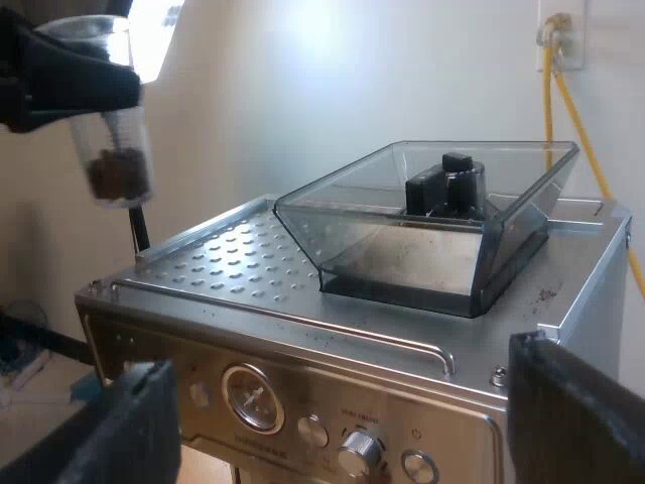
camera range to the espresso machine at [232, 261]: 43 cm.
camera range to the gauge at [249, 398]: 35 cm.
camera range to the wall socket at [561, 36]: 100 cm.
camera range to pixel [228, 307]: 36 cm.
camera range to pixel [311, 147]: 133 cm.
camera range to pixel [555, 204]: 45 cm.
